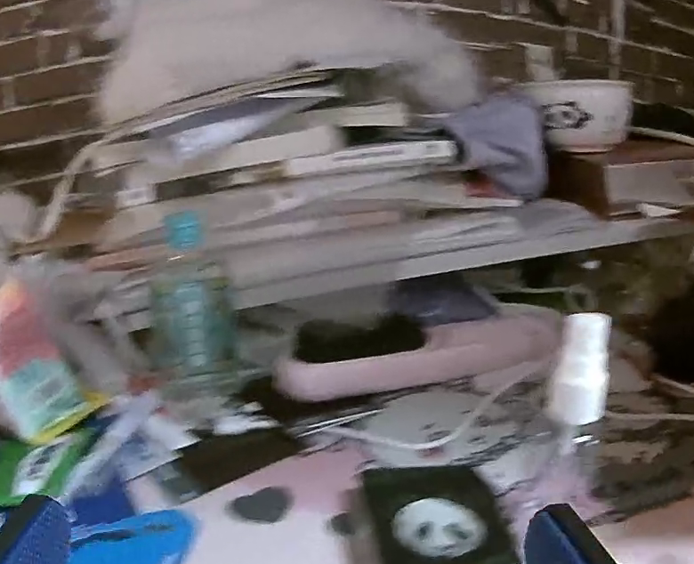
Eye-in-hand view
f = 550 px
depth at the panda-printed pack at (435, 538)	0.185 m
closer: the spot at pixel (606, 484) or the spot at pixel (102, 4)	the spot at pixel (606, 484)
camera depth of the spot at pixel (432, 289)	0.409 m
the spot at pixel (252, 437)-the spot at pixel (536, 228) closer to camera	the spot at pixel (252, 437)
